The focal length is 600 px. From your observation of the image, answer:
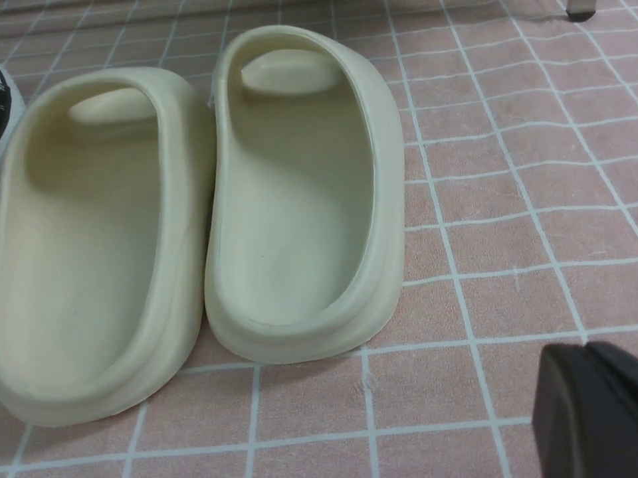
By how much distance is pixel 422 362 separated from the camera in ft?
0.88

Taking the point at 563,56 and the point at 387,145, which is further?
the point at 563,56

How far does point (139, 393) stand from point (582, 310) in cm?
20.3

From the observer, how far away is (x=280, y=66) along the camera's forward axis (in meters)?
0.41

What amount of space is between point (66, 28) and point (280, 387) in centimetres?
49.0

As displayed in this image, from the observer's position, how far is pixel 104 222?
34.0 centimetres

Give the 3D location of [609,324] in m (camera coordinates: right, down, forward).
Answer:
(0.132, 0.039, 0.272)

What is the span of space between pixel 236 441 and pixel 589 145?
27.0 centimetres

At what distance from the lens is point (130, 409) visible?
0.886 feet

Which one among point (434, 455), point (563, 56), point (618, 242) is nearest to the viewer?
point (434, 455)

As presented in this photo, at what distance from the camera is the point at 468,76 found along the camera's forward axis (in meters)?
0.44

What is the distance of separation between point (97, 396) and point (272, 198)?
0.14 metres

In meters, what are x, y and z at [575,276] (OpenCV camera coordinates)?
(0.126, 0.018, 0.294)

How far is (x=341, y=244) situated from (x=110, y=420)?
133mm

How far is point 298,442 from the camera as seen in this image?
248 mm

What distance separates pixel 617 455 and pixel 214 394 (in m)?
0.21

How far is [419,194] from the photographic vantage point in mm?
353

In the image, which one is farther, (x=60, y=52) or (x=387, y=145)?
(x=60, y=52)

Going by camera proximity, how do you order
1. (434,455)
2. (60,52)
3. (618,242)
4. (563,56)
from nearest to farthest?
(434,455), (618,242), (563,56), (60,52)

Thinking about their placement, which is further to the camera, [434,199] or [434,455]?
[434,199]

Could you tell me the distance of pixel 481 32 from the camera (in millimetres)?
489

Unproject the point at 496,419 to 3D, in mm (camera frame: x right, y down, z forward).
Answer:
(72, 74, 245)

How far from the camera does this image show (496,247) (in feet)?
1.03
